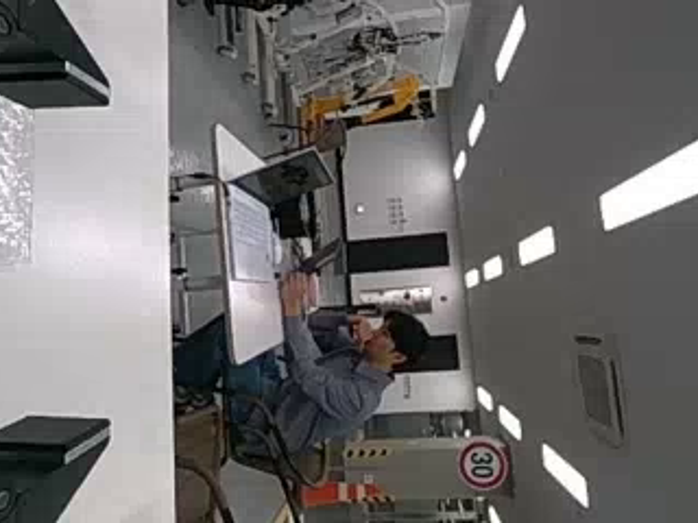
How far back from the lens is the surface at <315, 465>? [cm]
That's 182.8 cm.
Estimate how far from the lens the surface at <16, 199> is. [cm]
31.4 cm.
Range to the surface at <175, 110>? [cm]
Roughly 252.8 cm from the viewpoint.
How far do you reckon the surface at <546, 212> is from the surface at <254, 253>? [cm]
379.9 cm or so.
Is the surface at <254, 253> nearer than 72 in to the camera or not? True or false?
True
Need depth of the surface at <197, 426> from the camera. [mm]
It's 1495 mm away.
